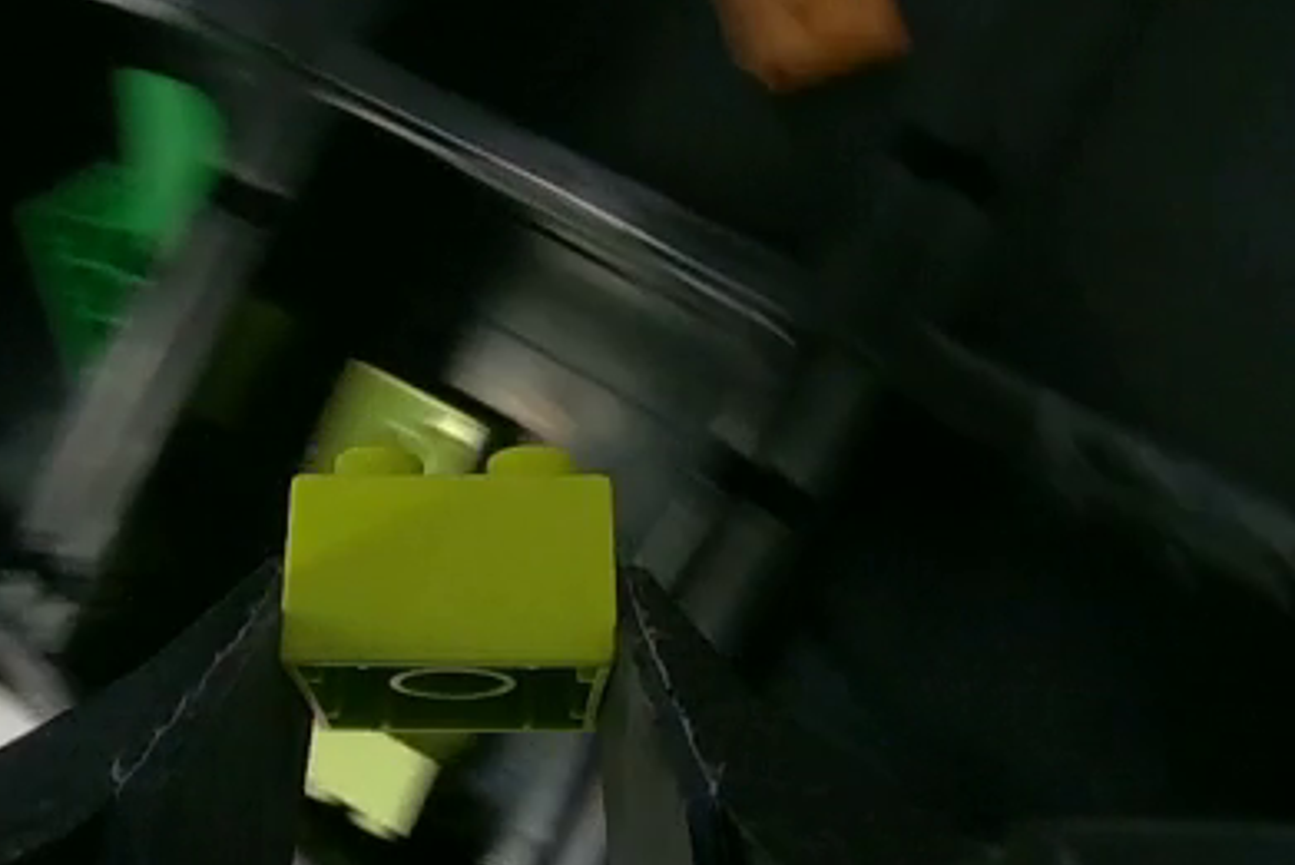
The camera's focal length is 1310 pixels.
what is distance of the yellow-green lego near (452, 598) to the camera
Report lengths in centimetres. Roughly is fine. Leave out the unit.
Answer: 12
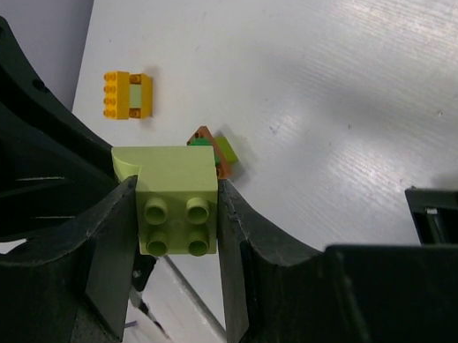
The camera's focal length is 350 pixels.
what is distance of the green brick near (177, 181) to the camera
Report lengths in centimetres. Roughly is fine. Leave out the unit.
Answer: 14
